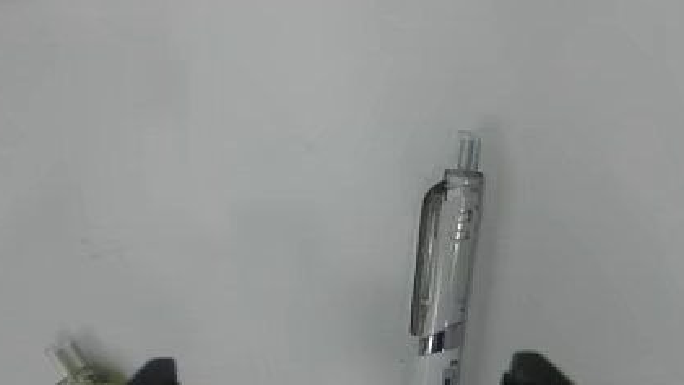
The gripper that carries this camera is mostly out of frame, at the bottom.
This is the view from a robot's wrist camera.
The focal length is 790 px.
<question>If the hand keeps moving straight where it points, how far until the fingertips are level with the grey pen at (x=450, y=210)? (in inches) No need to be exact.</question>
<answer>About 4 inches.</answer>
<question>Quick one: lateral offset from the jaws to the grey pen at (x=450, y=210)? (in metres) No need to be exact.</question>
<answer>I'd say 0.03 metres to the right.</answer>
